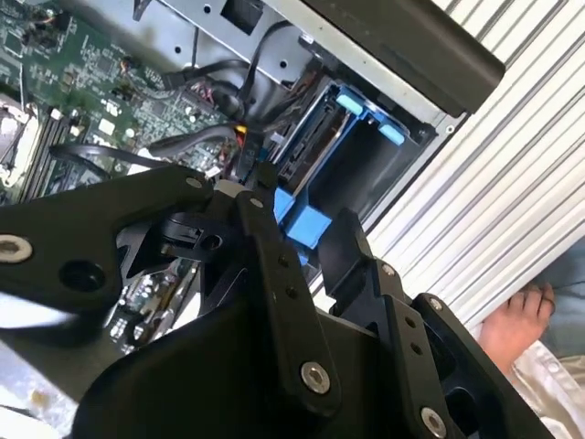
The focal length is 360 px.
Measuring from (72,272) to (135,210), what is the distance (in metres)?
0.02

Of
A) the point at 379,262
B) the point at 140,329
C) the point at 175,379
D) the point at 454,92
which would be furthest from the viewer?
the point at 140,329

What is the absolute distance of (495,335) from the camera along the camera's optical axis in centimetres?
62.1

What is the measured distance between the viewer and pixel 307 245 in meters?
0.25

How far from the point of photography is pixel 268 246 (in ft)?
0.30

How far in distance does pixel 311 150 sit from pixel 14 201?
0.35m

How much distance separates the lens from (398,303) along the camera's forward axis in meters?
0.10

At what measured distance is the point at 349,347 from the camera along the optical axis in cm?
8.5

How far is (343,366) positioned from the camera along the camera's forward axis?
0.08 meters

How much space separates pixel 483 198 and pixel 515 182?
3.6 centimetres

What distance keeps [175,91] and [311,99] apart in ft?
0.51

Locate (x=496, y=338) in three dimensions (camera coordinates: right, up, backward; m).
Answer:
(0.356, -0.208, -0.620)

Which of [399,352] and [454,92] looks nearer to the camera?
[399,352]

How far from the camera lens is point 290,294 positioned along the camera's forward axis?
0.08 metres

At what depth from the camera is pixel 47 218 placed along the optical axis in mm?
69

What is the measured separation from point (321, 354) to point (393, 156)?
21.4cm

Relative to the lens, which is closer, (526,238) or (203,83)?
(203,83)

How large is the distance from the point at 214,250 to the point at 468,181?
356mm

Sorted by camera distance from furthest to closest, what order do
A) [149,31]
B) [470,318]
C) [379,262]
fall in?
[470,318] → [149,31] → [379,262]

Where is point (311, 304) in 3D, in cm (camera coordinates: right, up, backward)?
(0.4, -1.9, -8.1)

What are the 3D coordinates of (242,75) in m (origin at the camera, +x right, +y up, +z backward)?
(-0.046, 0.135, -0.339)

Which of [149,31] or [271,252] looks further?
[149,31]

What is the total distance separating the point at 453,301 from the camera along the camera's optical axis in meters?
0.46
